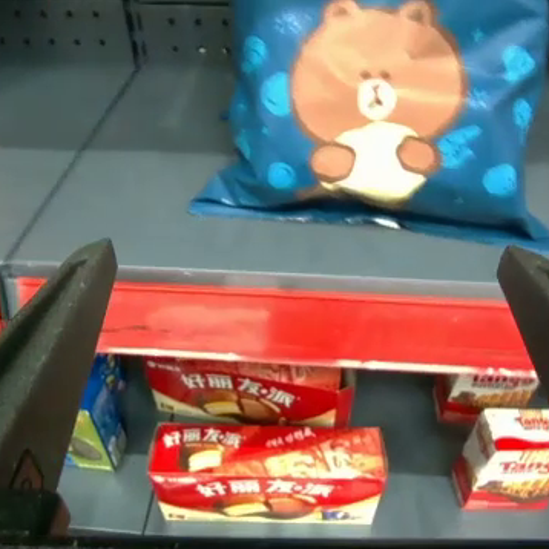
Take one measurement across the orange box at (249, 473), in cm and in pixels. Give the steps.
Real span ≈ 23.9 cm
Edges: (149, 471), (385, 477)
Span in pixels = √((385 − 149)² + (477 − 471)²) = 236 px
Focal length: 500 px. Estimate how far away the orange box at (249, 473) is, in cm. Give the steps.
Distance from the camera = focal length × real span / span in pixels = 500 × 23.9 / 236 = 50.6 cm
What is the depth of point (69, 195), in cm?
31.8
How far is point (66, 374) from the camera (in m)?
0.09
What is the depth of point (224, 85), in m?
0.44
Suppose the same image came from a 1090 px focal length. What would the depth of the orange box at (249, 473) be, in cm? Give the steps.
Distance from the camera = focal length × real span / span in pixels = 1090 × 23.9 / 236 = 110.4 cm
